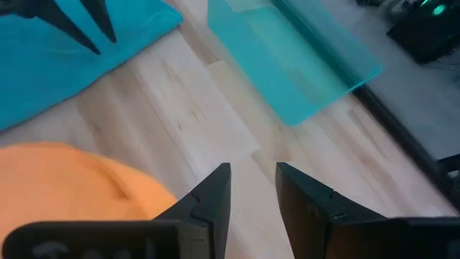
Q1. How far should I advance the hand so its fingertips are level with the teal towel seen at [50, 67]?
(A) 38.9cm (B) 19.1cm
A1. (B) 19.1cm

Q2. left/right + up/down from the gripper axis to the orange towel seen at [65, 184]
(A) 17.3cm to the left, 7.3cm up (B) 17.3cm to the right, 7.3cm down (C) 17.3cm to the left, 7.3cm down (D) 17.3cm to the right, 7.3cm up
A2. (C) 17.3cm to the left, 7.3cm down

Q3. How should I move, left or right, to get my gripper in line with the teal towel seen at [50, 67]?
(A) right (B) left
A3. (B) left

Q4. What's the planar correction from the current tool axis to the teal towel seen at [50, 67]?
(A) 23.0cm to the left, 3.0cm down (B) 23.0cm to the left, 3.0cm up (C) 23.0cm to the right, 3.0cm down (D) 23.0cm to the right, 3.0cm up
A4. (B) 23.0cm to the left, 3.0cm up

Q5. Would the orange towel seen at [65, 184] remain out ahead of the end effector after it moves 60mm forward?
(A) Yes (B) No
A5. (A) Yes

